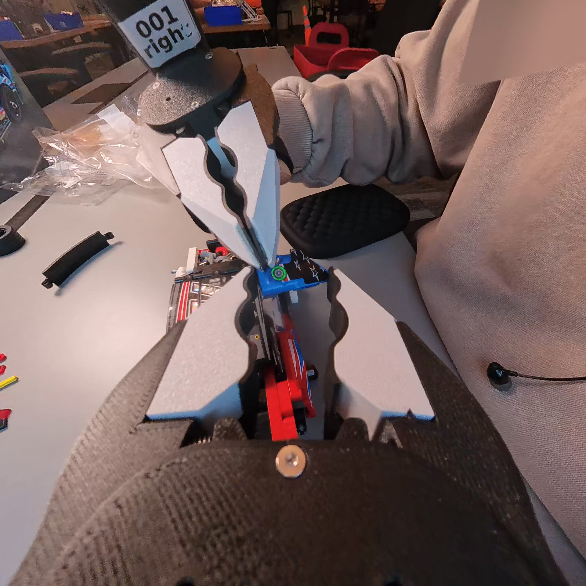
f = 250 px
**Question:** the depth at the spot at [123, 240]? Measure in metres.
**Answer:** 0.361 m.

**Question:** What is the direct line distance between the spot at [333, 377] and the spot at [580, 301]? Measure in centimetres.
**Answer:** 16.8 cm.

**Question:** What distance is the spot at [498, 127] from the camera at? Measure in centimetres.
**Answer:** 18.9 cm.

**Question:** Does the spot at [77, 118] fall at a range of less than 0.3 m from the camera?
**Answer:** Nope.

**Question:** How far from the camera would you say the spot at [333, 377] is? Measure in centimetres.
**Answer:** 7.4 cm.

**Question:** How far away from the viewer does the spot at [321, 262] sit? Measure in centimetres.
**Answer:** 31.7 cm.

